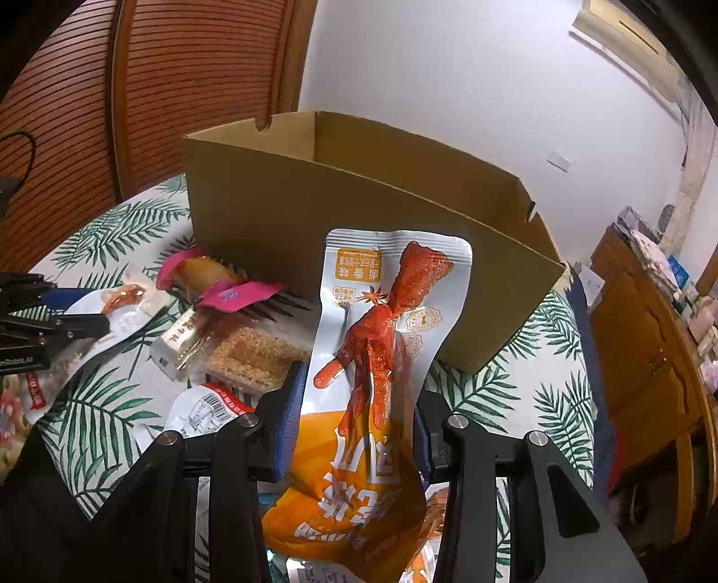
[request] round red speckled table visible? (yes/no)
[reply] No
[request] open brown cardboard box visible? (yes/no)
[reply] Yes
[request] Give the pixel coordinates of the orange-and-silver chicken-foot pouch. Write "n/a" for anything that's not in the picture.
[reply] x=382, y=358
